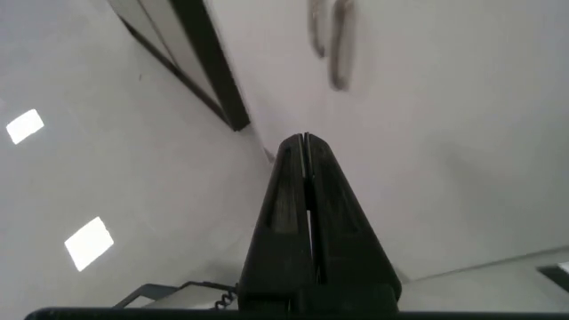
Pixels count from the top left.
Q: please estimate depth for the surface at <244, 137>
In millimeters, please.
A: 1297 mm from the camera.
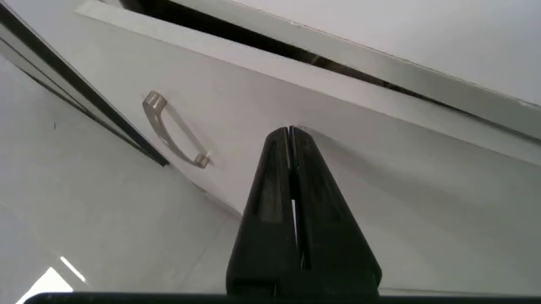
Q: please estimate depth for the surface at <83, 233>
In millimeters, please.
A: 1143 mm from the camera.
